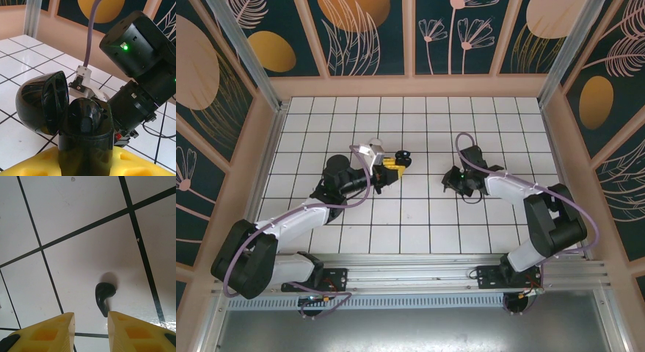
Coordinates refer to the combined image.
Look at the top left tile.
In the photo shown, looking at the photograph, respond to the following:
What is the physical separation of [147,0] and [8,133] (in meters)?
0.568

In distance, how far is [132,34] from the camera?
236 mm

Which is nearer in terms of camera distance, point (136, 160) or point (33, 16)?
point (136, 160)

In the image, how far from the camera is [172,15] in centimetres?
62.7

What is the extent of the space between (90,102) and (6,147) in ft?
1.052

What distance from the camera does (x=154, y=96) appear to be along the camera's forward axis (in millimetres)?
267

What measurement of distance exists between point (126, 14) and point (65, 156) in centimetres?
68.2

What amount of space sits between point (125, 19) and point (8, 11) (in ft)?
1.904

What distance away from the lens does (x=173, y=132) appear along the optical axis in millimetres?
525

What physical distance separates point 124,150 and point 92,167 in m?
0.022

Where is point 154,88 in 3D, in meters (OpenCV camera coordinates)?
(0.087, 0.001, 0.266)

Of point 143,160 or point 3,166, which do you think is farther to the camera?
point 3,166

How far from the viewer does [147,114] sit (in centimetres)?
27.5

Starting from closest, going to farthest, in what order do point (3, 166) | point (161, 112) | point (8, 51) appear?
point (3, 166)
point (161, 112)
point (8, 51)

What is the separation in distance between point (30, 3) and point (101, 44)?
0.620 metres

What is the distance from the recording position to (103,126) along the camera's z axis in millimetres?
72

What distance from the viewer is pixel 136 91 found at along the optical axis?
0.898 ft

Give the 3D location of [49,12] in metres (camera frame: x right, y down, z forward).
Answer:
(-0.155, -0.301, 0.784)

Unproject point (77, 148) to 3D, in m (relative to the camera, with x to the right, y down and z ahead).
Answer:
(-0.003, 0.020, 0.066)

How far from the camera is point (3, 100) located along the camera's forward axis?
1.442 feet

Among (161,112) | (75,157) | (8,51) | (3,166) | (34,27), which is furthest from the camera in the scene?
(34,27)

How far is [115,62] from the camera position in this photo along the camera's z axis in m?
0.264

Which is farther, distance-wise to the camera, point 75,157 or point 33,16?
point 33,16
